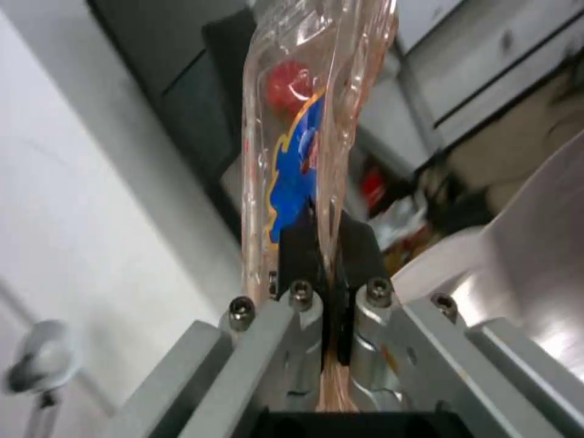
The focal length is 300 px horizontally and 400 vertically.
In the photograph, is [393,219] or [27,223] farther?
[393,219]

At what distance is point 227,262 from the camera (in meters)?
0.834

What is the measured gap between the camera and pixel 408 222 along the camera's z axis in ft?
4.518

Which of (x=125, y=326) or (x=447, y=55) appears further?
(x=447, y=55)

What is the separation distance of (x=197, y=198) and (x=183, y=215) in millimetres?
71

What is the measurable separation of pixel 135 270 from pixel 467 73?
2507 mm

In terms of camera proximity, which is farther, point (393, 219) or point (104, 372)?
point (393, 219)

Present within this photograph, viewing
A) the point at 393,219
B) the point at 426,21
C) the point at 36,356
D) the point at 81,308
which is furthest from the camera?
the point at 426,21

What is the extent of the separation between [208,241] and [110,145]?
285 millimetres

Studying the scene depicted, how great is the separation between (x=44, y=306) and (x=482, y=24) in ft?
9.239

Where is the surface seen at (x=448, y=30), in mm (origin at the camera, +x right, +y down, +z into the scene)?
(1172, -1063, 2210)

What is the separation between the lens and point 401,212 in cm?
142.8

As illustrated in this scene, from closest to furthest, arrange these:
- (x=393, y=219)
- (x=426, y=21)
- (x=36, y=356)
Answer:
(x=36, y=356)
(x=393, y=219)
(x=426, y=21)

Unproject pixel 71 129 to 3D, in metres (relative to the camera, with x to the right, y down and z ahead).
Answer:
(-0.489, -0.148, 0.649)

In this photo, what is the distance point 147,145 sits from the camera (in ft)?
2.432

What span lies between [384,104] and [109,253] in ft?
7.116

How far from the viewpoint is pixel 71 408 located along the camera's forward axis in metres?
0.925

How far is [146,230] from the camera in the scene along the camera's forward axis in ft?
2.373

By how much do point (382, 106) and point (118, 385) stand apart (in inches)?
87.47

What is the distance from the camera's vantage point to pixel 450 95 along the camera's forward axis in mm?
2329

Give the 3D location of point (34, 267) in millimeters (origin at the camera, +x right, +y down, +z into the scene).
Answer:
(-726, 102, 824)

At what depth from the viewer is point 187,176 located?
2.679 feet

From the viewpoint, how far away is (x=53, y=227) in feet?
2.500
